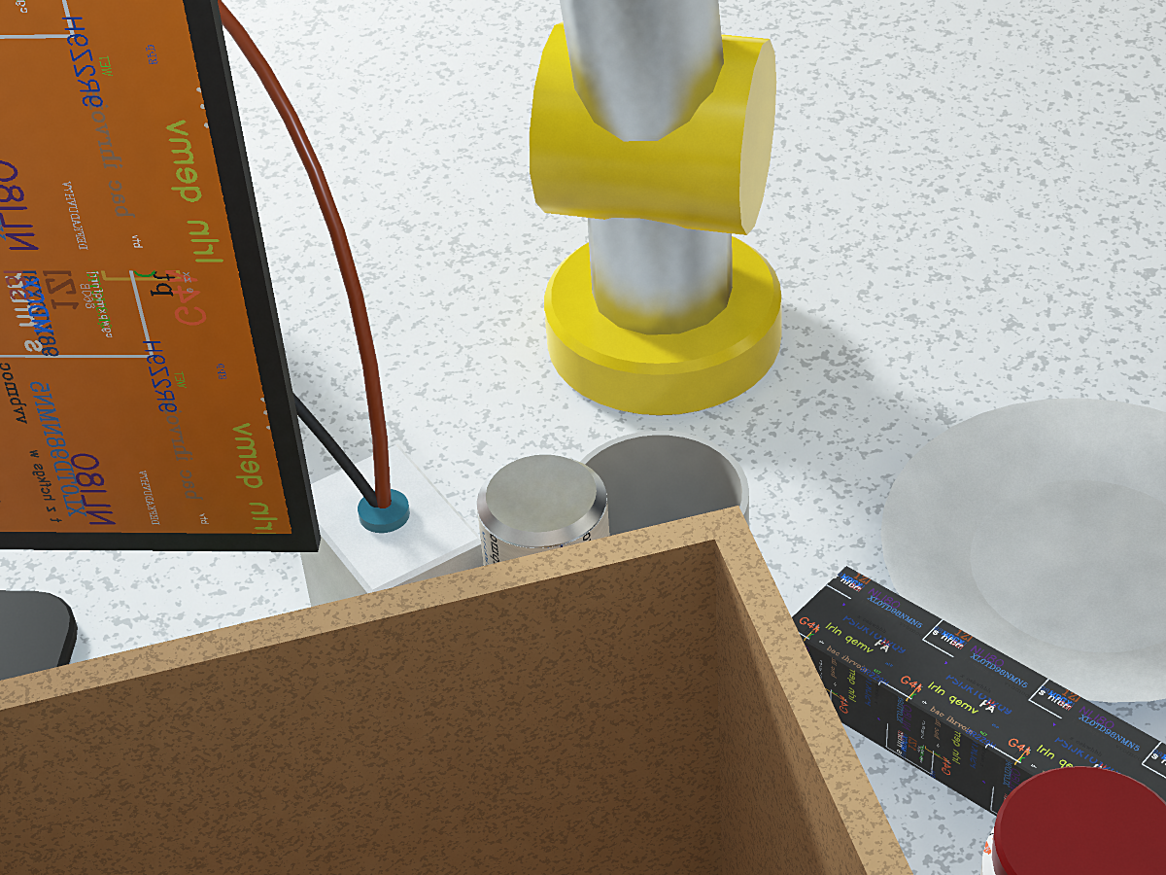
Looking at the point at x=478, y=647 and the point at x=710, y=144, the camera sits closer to the point at x=478, y=647.
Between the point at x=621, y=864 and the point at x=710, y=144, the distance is 34.5 centimetres.
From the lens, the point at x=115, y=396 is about 84.0 centimetres away.
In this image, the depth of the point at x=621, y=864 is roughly 86.4 centimetres.
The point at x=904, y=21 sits 138.3 centimetres from the camera.
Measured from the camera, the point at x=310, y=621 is 74.0 centimetres away.
